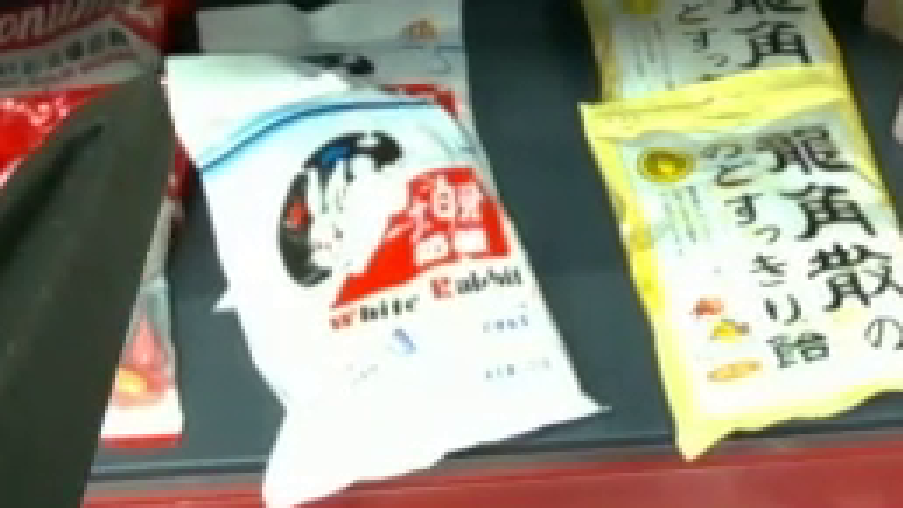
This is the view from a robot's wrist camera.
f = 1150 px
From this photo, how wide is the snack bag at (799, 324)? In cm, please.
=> ~11.6 cm
